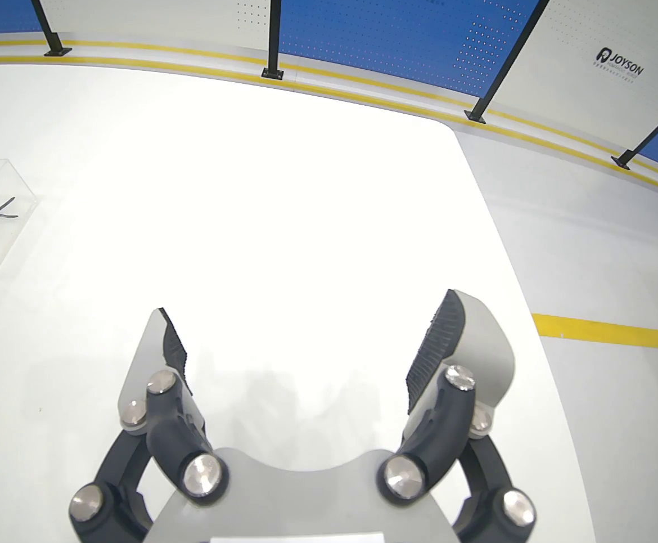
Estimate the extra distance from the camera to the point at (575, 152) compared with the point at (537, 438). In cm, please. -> My estimate is 192.3 cm.
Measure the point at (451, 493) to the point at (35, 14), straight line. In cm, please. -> 232.5 cm or so.
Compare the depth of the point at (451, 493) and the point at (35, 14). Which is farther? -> I'd go with the point at (35, 14).
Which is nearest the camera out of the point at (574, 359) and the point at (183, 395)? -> It looks like the point at (183, 395) is nearer.
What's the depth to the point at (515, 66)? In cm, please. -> Somewhere near 180.2 cm.
